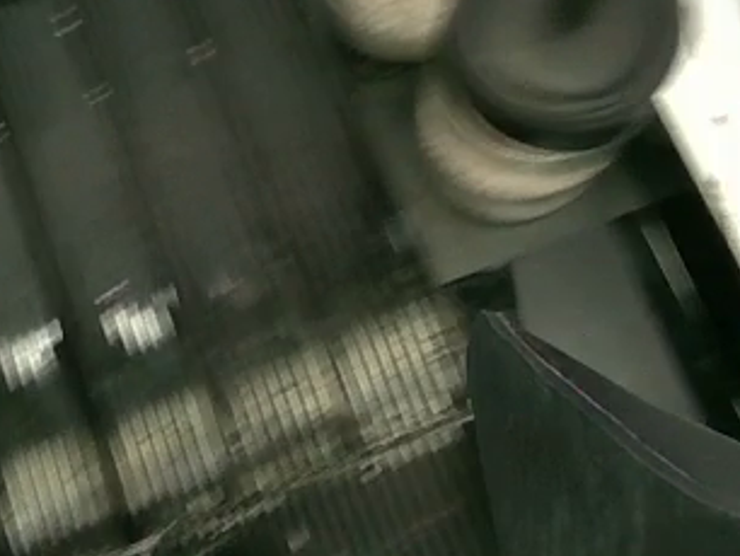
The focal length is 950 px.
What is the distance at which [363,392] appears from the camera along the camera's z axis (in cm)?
33.9

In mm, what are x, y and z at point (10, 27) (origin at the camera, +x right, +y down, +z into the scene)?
(-140, -98, 352)

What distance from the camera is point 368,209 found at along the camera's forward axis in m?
0.350

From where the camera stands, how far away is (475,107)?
0.271 metres

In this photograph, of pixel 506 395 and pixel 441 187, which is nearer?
pixel 506 395

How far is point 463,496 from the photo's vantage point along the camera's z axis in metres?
0.334

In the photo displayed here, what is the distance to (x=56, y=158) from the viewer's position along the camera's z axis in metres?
0.346

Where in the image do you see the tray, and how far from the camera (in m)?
(141, 124), 0.350 m

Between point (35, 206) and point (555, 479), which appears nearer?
point (555, 479)

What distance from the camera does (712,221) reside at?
31.7cm

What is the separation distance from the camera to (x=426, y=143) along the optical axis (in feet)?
1.119

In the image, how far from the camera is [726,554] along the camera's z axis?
3.12 inches

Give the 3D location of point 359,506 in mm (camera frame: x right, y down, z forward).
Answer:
(-5, 79, 333)

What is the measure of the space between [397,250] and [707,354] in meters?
0.111

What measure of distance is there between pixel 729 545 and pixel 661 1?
0.202m

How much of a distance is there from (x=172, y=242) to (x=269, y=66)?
0.077 meters

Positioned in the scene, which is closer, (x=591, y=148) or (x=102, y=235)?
(x=591, y=148)

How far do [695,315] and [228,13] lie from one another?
202 mm
